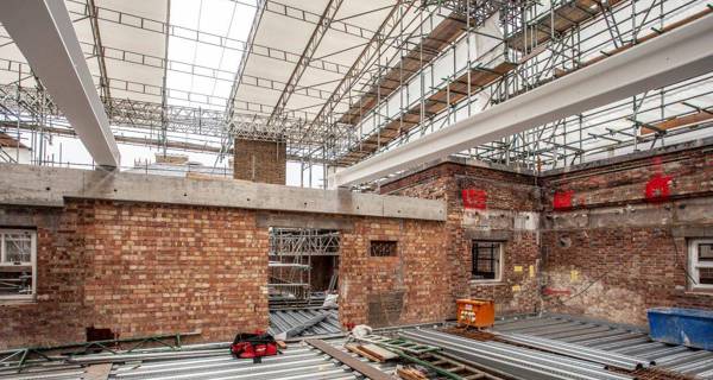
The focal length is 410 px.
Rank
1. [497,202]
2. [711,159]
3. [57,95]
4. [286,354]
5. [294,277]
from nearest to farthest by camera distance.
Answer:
[57,95]
[286,354]
[711,159]
[497,202]
[294,277]

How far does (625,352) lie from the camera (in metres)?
7.50

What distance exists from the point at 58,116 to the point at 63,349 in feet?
44.9

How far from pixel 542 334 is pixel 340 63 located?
1215cm

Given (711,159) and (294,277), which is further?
(294,277)

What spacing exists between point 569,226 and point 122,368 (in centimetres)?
1079

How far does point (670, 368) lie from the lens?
644 centimetres

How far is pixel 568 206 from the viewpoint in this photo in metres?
11.2

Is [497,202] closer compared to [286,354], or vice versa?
[286,354]

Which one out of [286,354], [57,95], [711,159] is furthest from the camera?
[711,159]

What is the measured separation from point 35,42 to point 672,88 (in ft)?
45.5

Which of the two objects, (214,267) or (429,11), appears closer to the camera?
(214,267)

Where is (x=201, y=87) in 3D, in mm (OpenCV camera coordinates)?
(-6897, -4572, 18203)

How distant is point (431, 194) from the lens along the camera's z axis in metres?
10.9

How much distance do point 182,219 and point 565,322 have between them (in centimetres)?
947

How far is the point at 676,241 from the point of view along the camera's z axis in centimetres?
910

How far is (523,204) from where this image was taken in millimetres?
11609

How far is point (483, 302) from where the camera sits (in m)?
9.05

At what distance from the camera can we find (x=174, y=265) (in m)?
7.33

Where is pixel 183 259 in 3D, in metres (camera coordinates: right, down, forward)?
(-3.13, 1.26, 7.41)

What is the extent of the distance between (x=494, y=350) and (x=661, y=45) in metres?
5.35

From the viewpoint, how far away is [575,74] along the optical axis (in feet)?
15.4

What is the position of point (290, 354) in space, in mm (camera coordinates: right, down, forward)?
(-1119, 2791, 6941)
